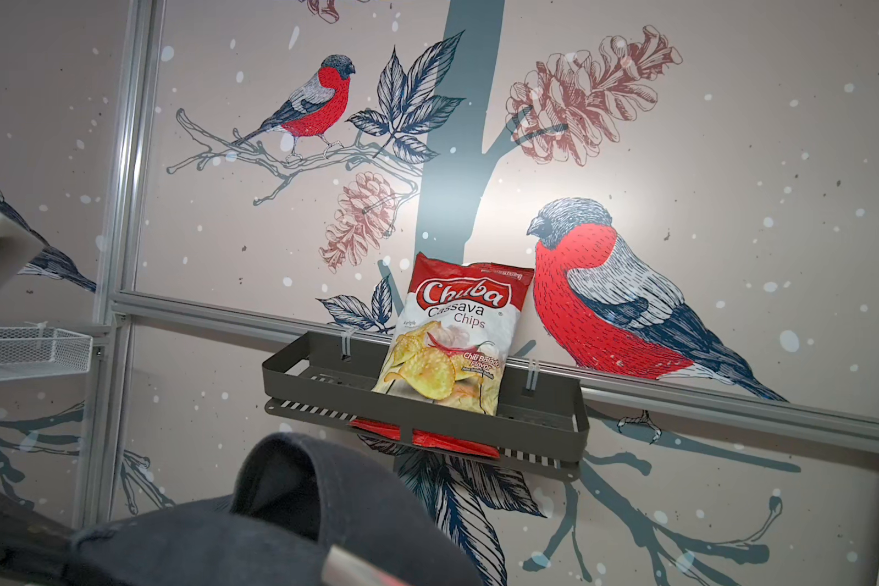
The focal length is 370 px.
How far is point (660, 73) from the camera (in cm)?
52.6
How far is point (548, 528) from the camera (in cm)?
57.4
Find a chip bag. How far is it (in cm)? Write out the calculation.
Pixel: (455, 328)
Opposite edges: (400, 315), (509, 345)
Size in the image = √((509 − 400)² + (345 − 315)²) = 113 px
Actual size ≈ 16.0 cm
Depth = focal length × actual size / size in the image = 370 × 16.0 / 113 = 52.4 cm
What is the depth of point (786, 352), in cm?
49.6
